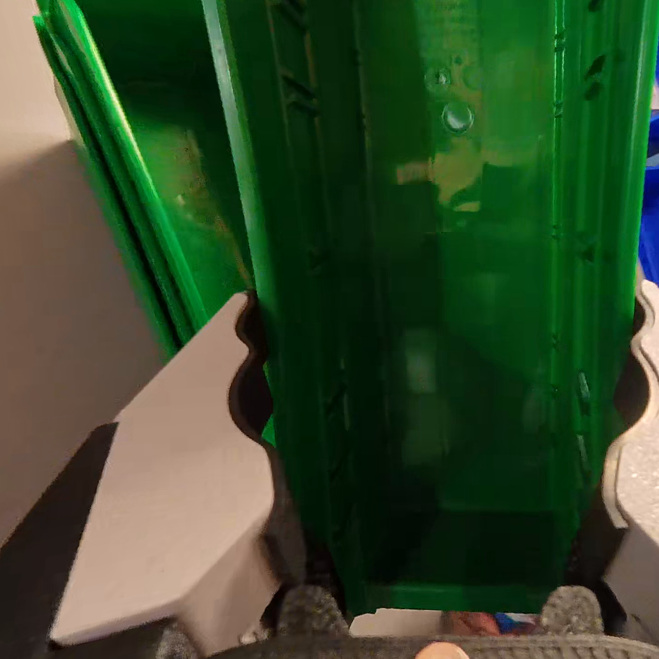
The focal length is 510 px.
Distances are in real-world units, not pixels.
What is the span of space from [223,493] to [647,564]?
5.8 cm

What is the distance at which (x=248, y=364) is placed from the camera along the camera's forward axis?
106 mm

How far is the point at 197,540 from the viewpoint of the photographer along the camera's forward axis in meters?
0.07

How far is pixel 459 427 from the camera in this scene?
0.21 metres

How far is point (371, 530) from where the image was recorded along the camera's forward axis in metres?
0.20

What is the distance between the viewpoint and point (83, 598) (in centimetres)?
6.9

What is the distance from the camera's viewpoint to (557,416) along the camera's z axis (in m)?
0.18

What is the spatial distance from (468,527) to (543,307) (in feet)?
0.32

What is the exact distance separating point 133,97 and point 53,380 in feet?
0.59

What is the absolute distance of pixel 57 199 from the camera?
1.212ft

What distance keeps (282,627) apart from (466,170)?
16.2 centimetres

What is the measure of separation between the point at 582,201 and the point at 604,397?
0.195 feet

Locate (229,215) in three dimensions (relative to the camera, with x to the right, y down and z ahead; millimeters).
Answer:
(-63, -77, 371)

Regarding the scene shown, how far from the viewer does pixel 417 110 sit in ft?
0.60

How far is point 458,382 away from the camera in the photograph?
202 millimetres

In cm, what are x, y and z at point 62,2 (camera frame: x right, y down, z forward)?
(-10.3, -13.1, 23.5)

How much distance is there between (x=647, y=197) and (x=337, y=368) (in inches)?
32.80

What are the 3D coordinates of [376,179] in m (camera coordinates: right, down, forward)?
(0.019, -0.056, 0.191)
